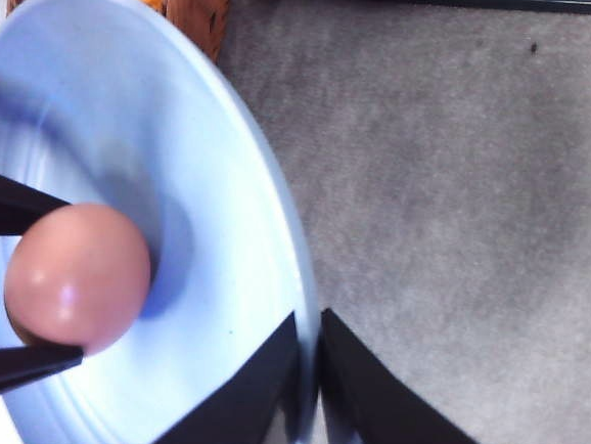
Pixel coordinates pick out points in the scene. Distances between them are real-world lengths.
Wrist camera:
The distance separating point (77, 39) and point (362, 308) is roughly 16.8 cm.
The distance separating point (563, 120) and point (357, 115) is roughly 9.6 cm.
Comparing how far point (163, 338) and point (357, 115) are from the camera, the nearer is point (163, 338).
From the viewpoint of this photo, point (458, 417) is 20.4 cm away.
In the comparison between point (77, 39) and point (563, 120), the closer to the camera is point (77, 39).
Point (306, 360) and point (362, 308) differ in depth, and the closer of them is point (306, 360).
A straight line from point (306, 360) to point (163, 338) would be 9.2 cm long.
